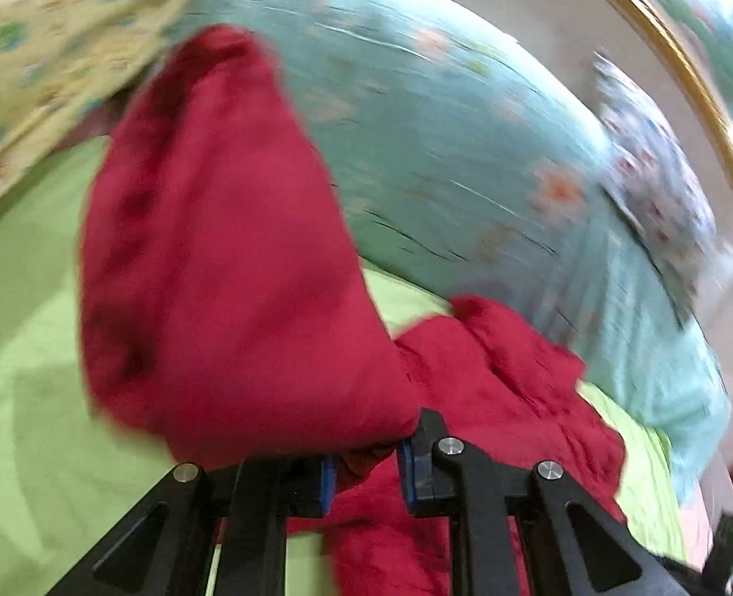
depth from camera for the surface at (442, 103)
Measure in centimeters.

The depth is 33.6 centimeters.

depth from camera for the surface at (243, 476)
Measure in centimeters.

The depth is 6.4 centimeters.

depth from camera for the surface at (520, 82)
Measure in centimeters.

The depth is 32.4 centimeters.

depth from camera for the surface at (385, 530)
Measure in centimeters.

The depth is 17.9 centimeters.

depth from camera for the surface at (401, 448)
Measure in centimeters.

The depth is 8.1 centimeters.

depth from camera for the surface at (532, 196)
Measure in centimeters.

The depth is 38.6 centimeters.

